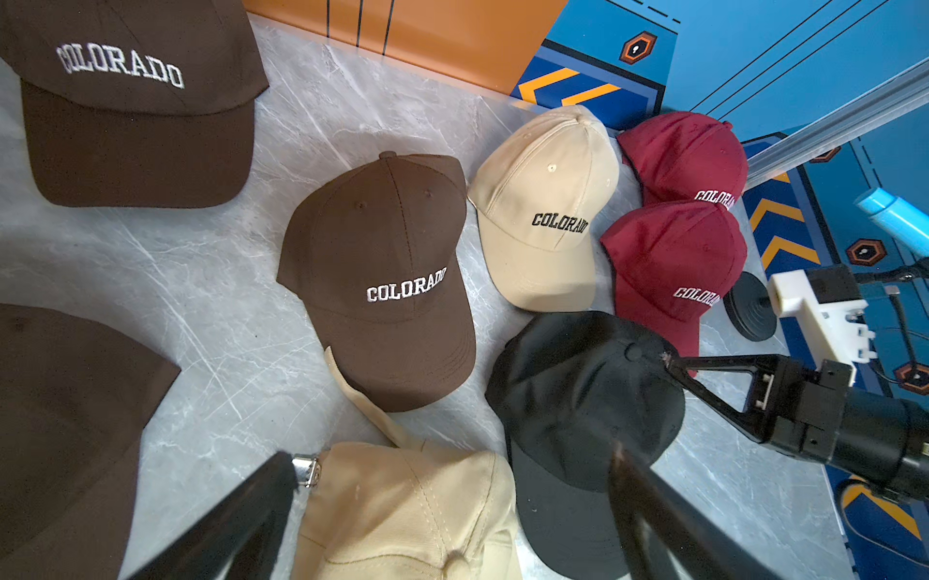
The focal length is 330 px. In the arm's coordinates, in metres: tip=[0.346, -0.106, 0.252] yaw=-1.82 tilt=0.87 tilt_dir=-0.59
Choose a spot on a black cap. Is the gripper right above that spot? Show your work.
Black cap: pixel (582, 389)
Spot straight below the gripper: (360, 426)
Error right in the image ≈ 0.183 m
Error up in the image ≈ 0.029 m
Image right, in the arm's axes = (cos(yaw), sin(yaw)) = (cos(-1.82), sin(-1.82)) = (-0.247, -0.969)
Image up, in the arm's axes = (-sin(yaw), cos(yaw)) = (0.969, -0.247)
Move = error right × image right + error up × image up = 0.183 × (-0.247, -0.969) + 0.029 × (0.969, -0.247) = (-0.017, -0.184) m
Goal = tip + move = (0.346, -0.106) + (-0.017, -0.184) = (0.329, -0.290) m
Distance to move = √((-0.017)² + (-0.184)²) = 0.185 m
Lined up (within 0.02 m)? 0.185 ≥ 0.02, so no
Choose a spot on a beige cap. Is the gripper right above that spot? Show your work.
Beige cap: pixel (543, 186)
Spot straight below the gripper: (360, 426)
Error right in the image ≈ 0.169 m
Error up in the image ≈ 0.235 m
Image right, in the arm's axes = (cos(yaw), sin(yaw)) = (cos(-1.82), sin(-1.82)) = (-0.247, -0.969)
Image up, in the arm's axes = (-sin(yaw), cos(yaw)) = (0.969, -0.247)
Move = error right × image right + error up × image up = 0.169 × (-0.247, -0.969) + 0.235 × (0.969, -0.247) = (0.186, -0.222) m
Goal = tip + move = (0.346, -0.106) + (0.186, -0.222) = (0.532, -0.328) m
Distance to move = √(0.186² + (-0.222)²) = 0.290 m
Lined up (within 0.02 m)? 0.290 ≥ 0.02, so no
